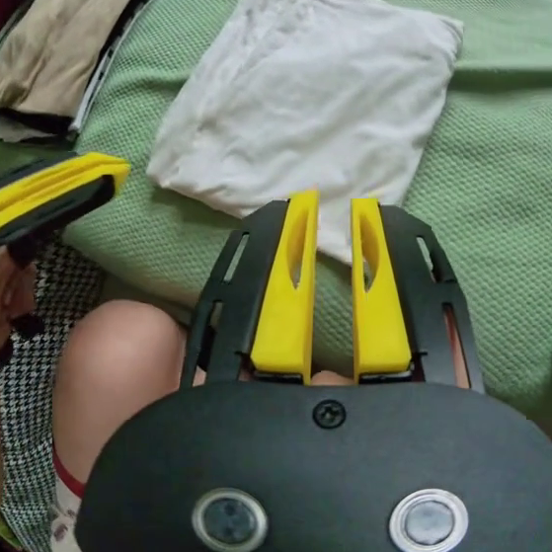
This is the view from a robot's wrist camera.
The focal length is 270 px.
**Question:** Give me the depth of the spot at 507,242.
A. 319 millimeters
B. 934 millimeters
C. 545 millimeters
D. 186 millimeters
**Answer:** D. 186 millimeters

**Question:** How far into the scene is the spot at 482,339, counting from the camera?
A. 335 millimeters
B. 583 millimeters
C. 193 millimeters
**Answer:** C. 193 millimeters

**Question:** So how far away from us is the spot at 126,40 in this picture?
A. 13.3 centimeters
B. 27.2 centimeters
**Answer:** B. 27.2 centimeters

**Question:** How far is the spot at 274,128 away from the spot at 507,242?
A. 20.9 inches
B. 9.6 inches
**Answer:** B. 9.6 inches

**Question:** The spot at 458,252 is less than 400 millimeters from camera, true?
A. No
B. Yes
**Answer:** B. Yes

